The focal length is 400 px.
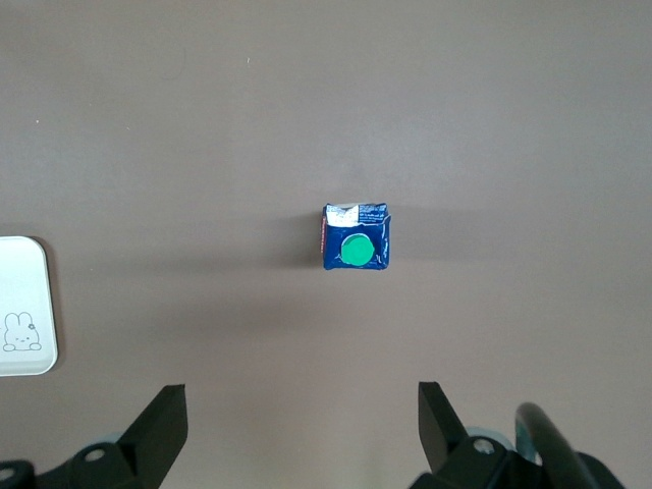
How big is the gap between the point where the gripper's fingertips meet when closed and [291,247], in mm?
450

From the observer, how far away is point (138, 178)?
59.3 centimetres

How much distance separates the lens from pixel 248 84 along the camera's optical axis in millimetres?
578

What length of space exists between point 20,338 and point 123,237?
0.769 ft

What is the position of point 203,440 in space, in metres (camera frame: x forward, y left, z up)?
(0.646, 0.207, -0.321)

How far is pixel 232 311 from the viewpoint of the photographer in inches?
24.40

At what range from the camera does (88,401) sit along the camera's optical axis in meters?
0.637

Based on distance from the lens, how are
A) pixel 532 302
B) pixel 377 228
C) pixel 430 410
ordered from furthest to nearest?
pixel 532 302 > pixel 377 228 > pixel 430 410

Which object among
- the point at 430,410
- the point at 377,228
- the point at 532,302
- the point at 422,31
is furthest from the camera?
the point at 532,302

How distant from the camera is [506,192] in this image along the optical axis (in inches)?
23.56

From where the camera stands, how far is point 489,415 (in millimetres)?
644

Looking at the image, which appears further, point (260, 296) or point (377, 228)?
point (260, 296)

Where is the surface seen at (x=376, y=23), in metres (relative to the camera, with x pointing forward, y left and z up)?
(0.568, -0.070, 0.322)

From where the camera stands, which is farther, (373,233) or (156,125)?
(156,125)

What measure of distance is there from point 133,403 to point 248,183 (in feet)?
1.327

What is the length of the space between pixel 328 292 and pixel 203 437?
32.0 centimetres

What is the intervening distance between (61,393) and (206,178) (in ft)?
1.396

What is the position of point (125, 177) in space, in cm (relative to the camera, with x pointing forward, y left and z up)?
(59.3, 30.7, 10.3)

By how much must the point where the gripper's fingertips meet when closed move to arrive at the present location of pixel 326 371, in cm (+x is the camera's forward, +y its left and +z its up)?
(46.9, -0.8, -14.1)

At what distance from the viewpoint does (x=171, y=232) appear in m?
0.604

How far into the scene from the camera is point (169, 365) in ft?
2.066

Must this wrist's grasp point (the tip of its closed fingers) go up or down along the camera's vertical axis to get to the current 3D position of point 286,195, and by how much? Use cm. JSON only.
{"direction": "up", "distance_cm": 13.7}

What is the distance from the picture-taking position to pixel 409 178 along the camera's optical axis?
0.596 meters

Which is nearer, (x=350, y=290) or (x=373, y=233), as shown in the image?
(x=373, y=233)

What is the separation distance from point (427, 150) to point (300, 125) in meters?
0.194

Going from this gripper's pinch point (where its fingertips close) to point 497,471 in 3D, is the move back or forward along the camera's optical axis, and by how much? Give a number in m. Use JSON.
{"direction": "back", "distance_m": 0.067}

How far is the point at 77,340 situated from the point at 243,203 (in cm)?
34.8
